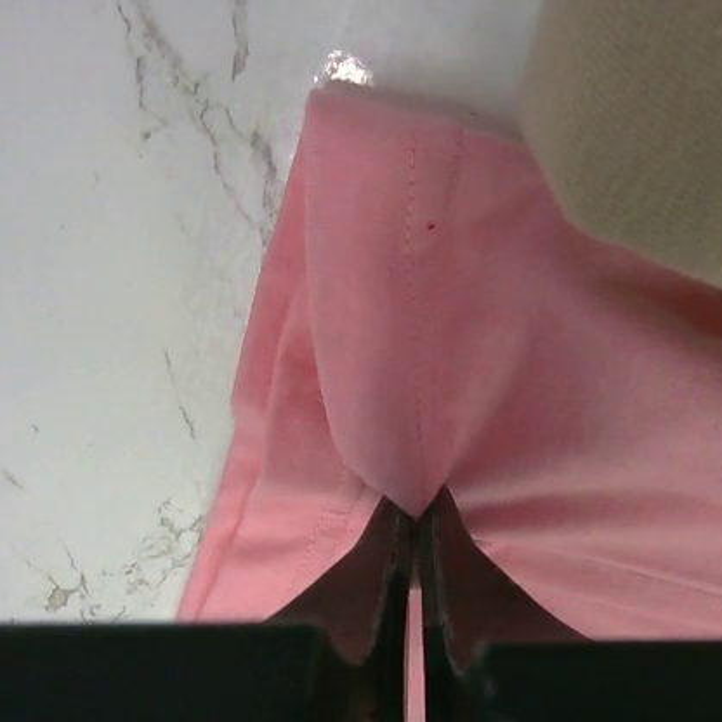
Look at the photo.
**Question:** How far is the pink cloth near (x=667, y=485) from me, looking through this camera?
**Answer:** Estimated at 13.7 cm.

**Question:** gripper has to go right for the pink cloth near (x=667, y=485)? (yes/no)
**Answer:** Yes

